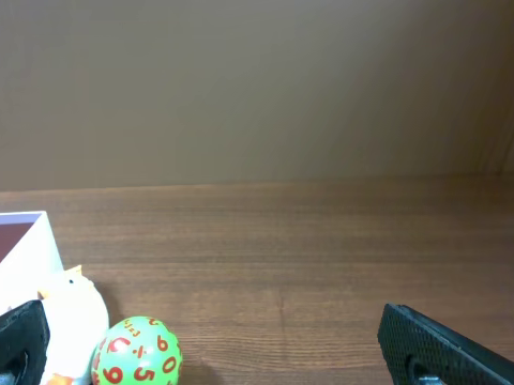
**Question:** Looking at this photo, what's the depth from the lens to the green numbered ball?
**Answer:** Approximately 236 millimetres.

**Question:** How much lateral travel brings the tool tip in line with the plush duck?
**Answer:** 116 millimetres left.

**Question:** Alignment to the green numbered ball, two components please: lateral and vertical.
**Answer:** 58 millimetres left, 130 millimetres down.

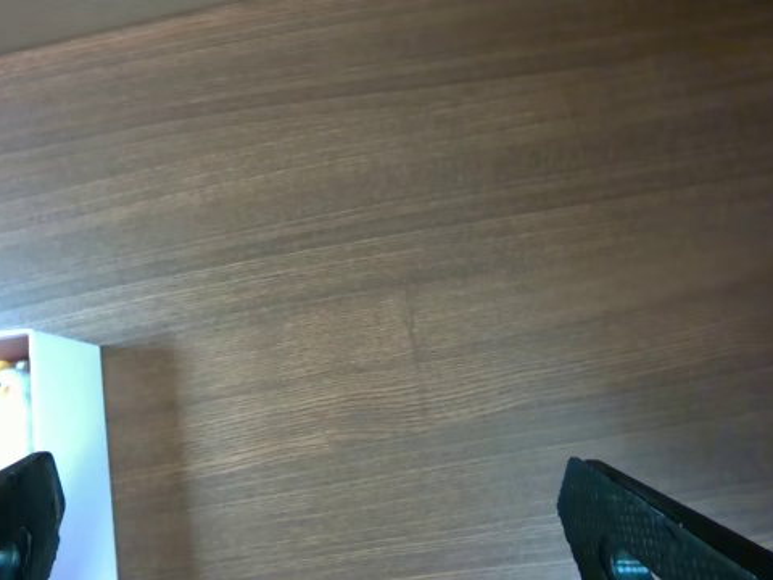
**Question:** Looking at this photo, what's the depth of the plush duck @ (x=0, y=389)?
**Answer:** Approximately 352 millimetres.

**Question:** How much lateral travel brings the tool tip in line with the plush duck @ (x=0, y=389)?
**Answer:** 221 millimetres left.

